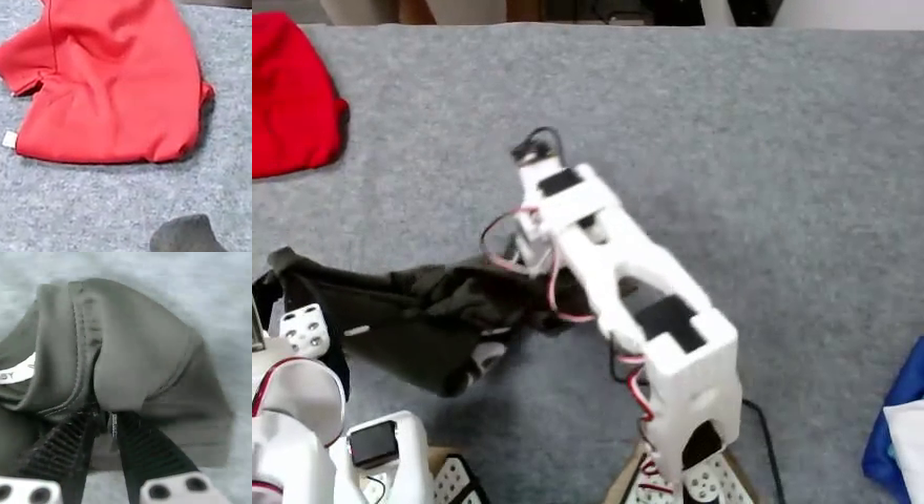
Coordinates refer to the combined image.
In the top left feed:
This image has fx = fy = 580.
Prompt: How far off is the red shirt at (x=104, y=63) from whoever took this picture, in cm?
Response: 62 centimeters

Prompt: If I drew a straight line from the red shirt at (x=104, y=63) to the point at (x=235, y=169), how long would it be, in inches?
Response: 8 inches

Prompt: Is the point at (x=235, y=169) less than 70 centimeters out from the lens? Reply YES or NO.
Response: YES

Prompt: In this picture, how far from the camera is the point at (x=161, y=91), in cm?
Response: 57 centimeters

